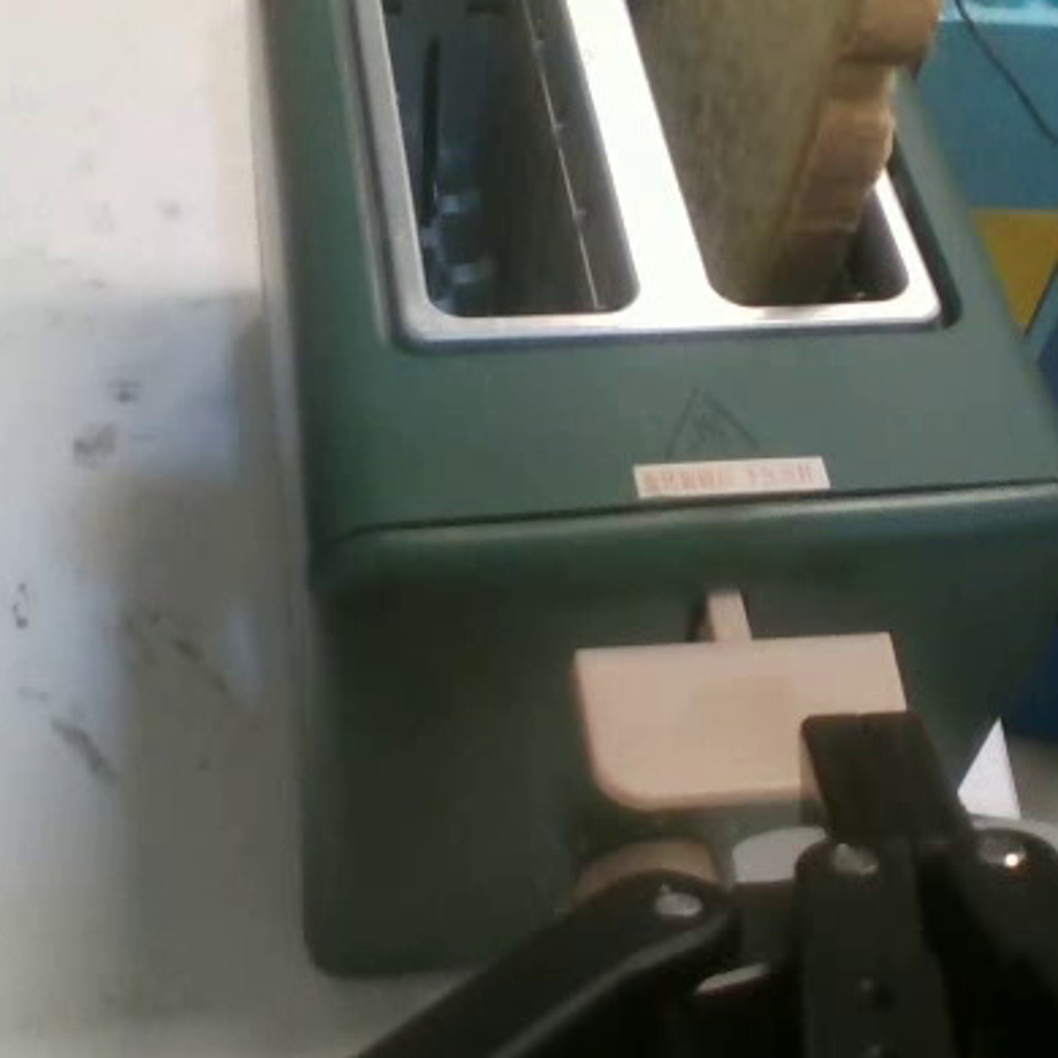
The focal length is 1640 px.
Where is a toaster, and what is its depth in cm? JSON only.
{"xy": [684, 514], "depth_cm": 24.8}
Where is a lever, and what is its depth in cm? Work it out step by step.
Location: (725, 714)
Opposite edges: (583, 711), (902, 684)
Apparent span = sqrt((902 - 583)^2 + (711 - 684)^2) = 320 px
Actual span: about 5.0 cm
Depth = focal length * actual span / apparent span = 1640 * 5.0 / 320 = 25.6 cm
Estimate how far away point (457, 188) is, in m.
0.407
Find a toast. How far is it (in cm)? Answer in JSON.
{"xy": [782, 82], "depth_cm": 29.5}
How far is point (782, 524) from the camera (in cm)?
25.1
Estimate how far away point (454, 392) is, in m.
0.255
